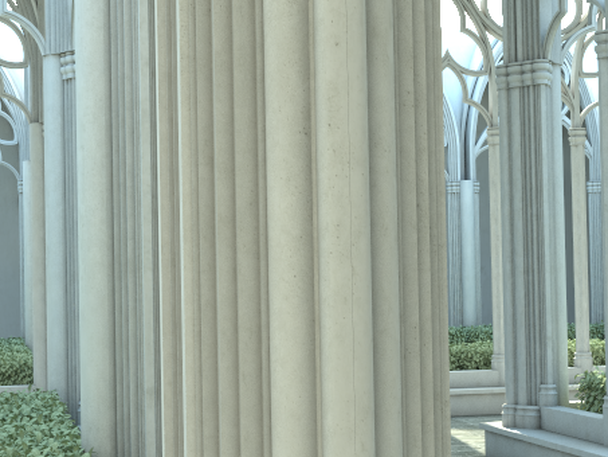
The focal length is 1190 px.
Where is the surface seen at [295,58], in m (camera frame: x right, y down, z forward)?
(-0.02, -0.41, 2.88)

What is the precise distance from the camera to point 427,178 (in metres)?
3.09

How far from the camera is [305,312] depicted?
2.85 metres

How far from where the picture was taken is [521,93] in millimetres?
12338

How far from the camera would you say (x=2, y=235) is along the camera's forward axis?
2781 centimetres

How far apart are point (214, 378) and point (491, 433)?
390 inches

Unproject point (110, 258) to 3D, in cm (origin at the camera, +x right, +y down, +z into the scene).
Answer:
(-109, 17, 665)

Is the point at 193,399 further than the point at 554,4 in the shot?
No

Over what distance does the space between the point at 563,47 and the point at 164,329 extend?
391 inches

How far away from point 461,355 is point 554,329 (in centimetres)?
545

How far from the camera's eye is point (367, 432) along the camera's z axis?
9.15 ft

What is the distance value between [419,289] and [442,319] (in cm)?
13

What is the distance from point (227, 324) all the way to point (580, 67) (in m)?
15.7

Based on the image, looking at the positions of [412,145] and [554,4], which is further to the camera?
[554,4]

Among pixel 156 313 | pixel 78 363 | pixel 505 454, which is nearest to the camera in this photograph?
pixel 156 313

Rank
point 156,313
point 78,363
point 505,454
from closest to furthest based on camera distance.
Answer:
point 156,313 < point 78,363 < point 505,454

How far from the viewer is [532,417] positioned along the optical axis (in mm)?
12063

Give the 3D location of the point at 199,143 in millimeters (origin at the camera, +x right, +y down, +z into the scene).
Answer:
(-264, -214, 2989)

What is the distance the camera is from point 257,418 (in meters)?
2.91

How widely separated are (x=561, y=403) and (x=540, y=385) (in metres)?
0.39

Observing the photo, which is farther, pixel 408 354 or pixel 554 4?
pixel 554 4

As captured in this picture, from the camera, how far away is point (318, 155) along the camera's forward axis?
2841 mm

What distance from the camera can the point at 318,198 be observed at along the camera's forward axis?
284 cm
